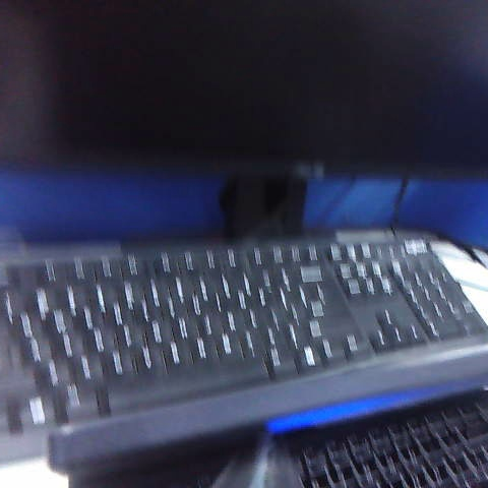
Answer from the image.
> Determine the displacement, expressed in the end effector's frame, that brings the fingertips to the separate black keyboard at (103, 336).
13.7 centimeters to the left / 13.4 centimeters down / 18.8 centimeters forward.
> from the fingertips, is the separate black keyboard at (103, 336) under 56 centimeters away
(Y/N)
Y.
